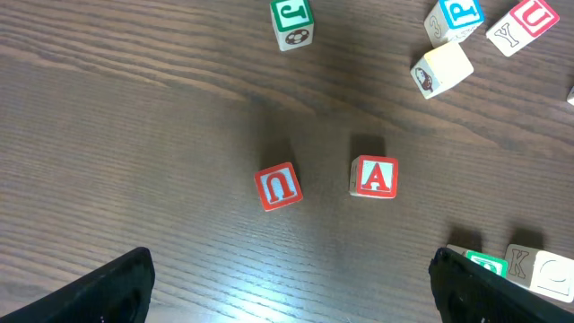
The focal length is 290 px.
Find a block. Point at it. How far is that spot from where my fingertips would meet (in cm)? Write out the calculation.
Where the fingertips would meet: at (286, 265), depth ≈ 9.5 cm
Block: at (275, 178), depth ≈ 21.7 cm
Forward = object depth - fingertip depth = 21.7 - 9.5 = 12.2 cm
Right of the fingertips ≈ -0.9 cm
Down from the fingertips ≈ -2.1 cm
Total distance = sqrt(forward^2 + right^2 + down^2) = sqrt(12.2^2 + (-0.9)^2 + (-2.1)^2) = 12.4 cm
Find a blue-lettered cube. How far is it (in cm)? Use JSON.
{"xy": [455, 17], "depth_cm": 23.2}
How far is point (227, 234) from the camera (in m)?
0.24
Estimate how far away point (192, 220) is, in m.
0.24
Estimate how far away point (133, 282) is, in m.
0.09
